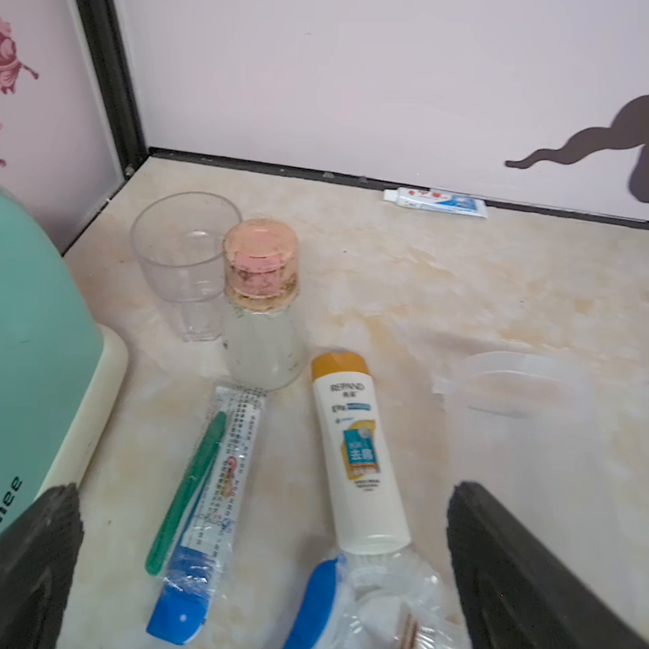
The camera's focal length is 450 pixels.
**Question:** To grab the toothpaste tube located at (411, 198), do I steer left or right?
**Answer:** right

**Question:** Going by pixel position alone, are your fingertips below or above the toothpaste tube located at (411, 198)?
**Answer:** below

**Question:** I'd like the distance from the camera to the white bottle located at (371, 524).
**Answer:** 25.1 cm

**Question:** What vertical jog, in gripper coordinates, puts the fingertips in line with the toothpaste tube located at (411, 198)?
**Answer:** down: 7.5 cm

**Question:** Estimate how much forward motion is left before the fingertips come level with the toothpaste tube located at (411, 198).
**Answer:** 39.4 cm

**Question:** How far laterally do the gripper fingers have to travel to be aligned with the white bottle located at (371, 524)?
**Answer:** right: 6.3 cm

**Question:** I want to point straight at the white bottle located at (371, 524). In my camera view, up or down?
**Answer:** down

